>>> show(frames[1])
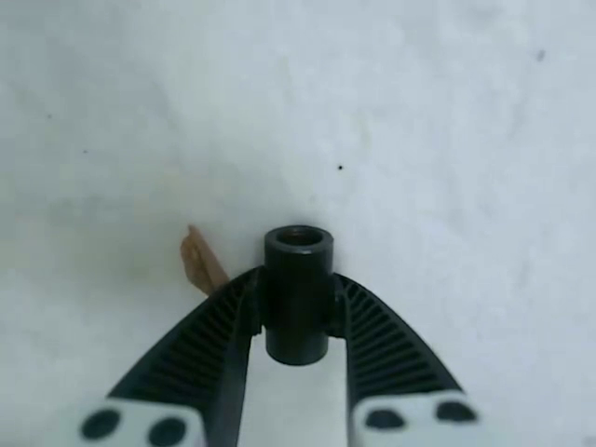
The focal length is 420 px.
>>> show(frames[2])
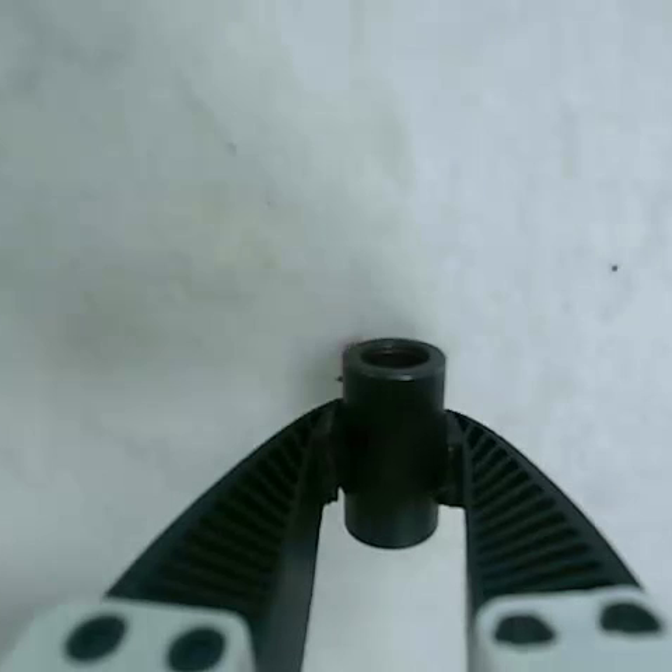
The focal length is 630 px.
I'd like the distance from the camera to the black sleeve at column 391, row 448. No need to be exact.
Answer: The black sleeve at column 391, row 448 lies at roughly 11 centimetres from the camera.
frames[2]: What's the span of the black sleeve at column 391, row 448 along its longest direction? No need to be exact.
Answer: The true length of the black sleeve at column 391, row 448, not its pixel size, is 4 centimetres.
